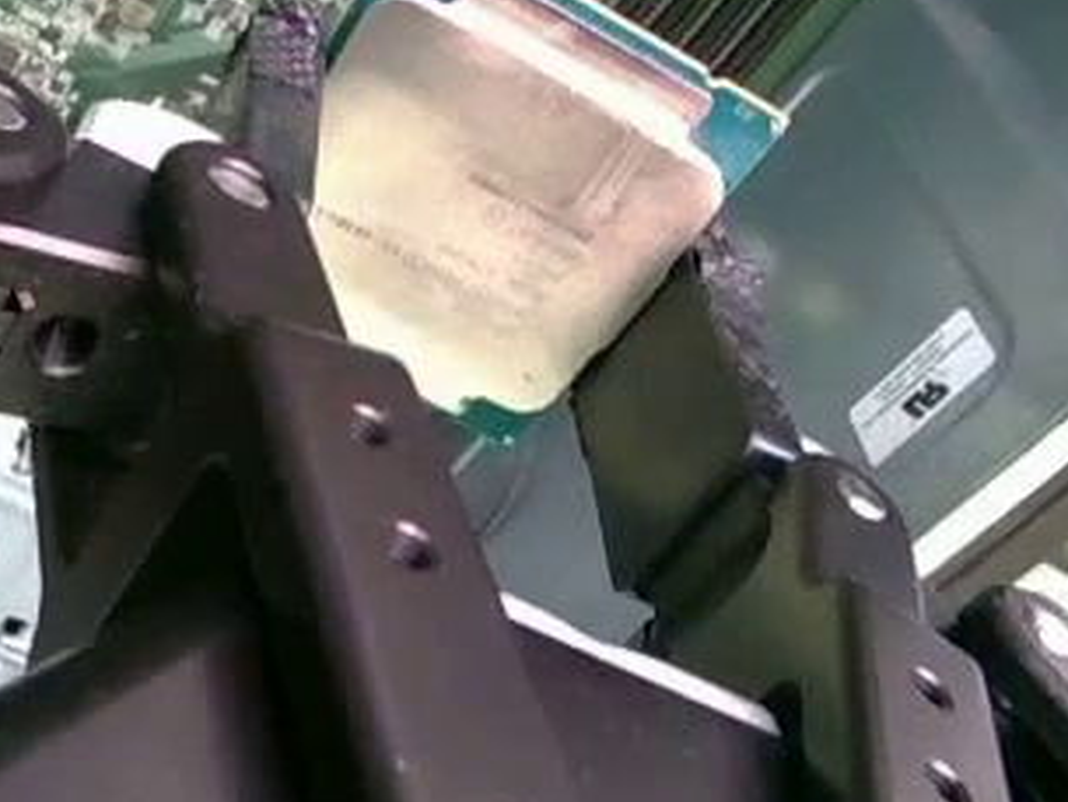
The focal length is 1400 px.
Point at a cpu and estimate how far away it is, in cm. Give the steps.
Location: (523, 169)
Edge pixels: (319, 80), (653, 286)
Size in the image = sqrt((653 - 319)**2 + (286 - 80)**2) = 392 px
Actual size ~ 4.2 cm
Depth = focal length * actual size / size in the image = 1400 * 4.2 / 392 = 15.0 cm
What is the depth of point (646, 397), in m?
0.146
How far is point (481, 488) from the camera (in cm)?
38.0
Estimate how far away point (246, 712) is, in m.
0.071
